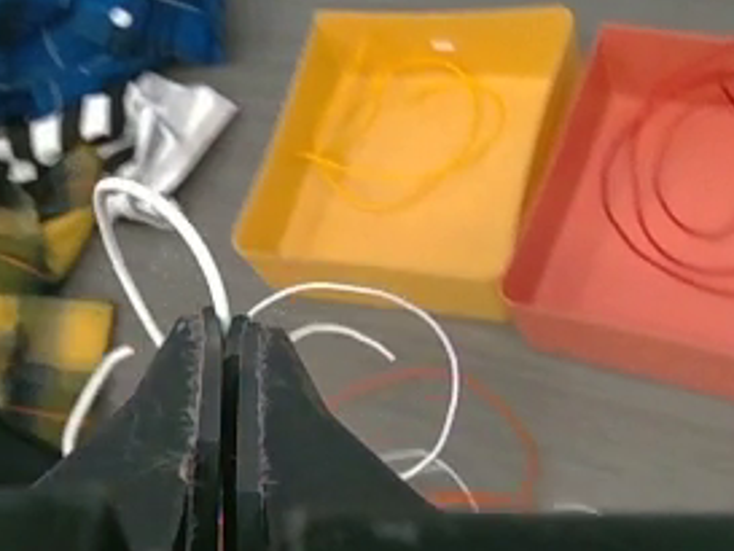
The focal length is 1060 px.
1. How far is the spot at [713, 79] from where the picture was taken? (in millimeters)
659 millimeters
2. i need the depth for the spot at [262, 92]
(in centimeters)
81.8 centimeters
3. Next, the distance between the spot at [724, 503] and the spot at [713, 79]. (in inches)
10.1 inches
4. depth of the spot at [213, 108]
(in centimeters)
79.5 centimeters
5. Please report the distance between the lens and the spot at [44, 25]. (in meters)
0.802 meters
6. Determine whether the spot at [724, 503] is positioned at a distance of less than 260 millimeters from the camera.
no
